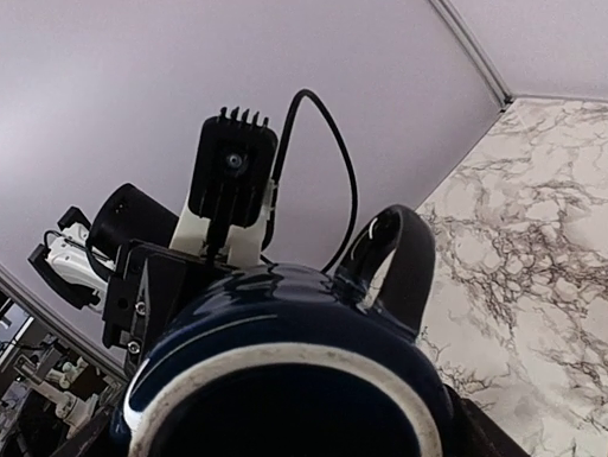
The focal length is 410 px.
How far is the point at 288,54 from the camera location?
70.6 cm

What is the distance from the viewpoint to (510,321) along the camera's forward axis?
0.439 meters

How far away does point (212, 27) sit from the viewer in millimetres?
659

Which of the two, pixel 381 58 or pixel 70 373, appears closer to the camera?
pixel 381 58

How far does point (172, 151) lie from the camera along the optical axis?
70.3 centimetres

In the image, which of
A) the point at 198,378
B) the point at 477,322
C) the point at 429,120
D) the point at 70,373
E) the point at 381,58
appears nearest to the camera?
the point at 198,378

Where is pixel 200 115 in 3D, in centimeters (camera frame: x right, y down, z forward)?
(-18.3, -20.3, 69.9)

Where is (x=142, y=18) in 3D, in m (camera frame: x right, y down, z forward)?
(-0.280, -0.376, 0.622)

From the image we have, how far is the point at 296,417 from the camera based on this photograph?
0.072m

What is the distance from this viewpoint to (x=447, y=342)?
490 millimetres

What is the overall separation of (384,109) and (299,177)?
0.219 meters

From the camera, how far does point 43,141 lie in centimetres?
63.5

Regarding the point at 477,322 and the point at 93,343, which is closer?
the point at 477,322

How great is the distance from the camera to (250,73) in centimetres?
69.9

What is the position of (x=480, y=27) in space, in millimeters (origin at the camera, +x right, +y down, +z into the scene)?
(362, -399, 706)

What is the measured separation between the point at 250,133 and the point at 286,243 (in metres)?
0.621

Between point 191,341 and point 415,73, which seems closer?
point 191,341

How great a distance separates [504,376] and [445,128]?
1.881 feet

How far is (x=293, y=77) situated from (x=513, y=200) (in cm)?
43.8

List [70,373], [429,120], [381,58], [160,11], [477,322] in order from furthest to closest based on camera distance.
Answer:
[70,373], [429,120], [381,58], [160,11], [477,322]

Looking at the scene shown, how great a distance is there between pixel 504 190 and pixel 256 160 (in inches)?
21.33

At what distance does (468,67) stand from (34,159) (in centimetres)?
90.5

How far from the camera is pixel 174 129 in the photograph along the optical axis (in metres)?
0.694
